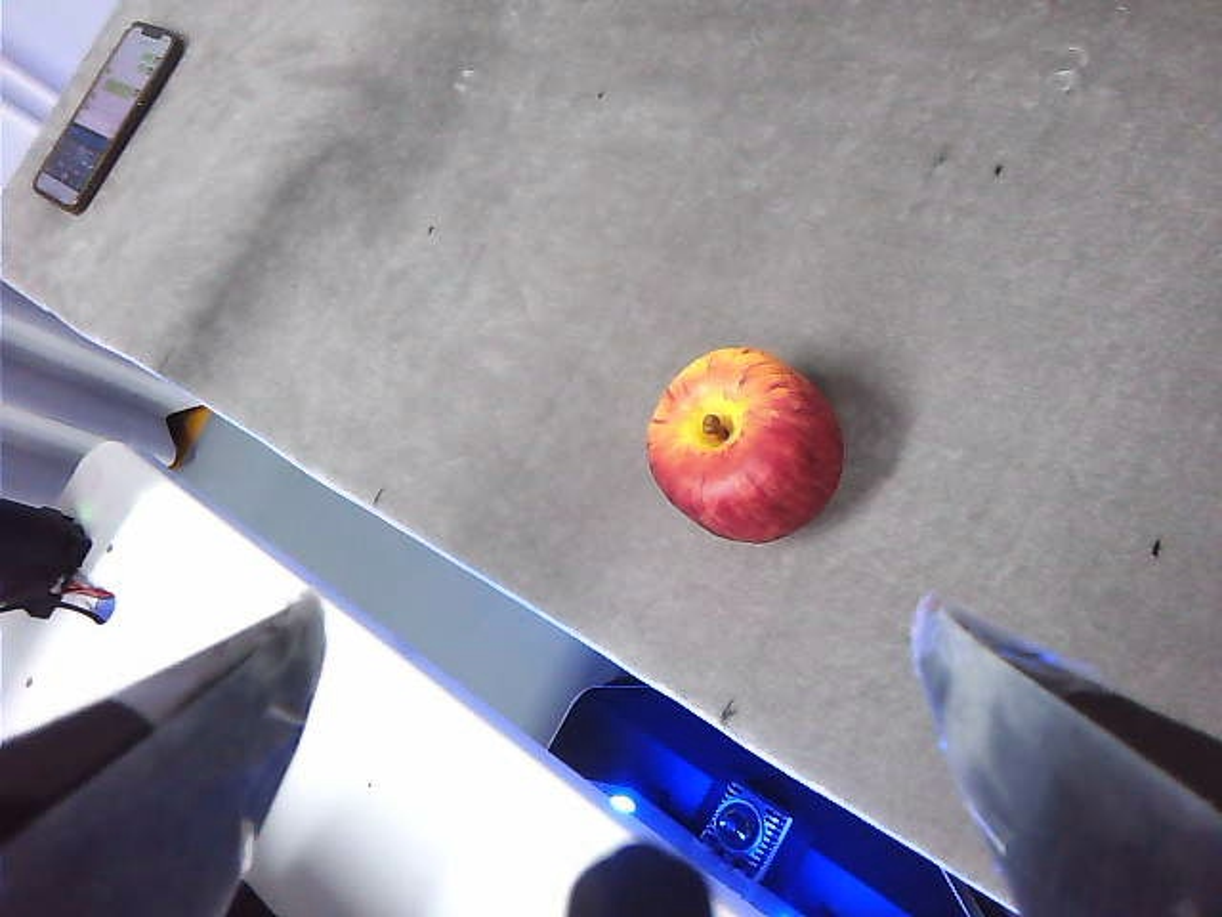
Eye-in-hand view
more distant: the apple or the phone: The phone
true width of the apple: 73 millimeters
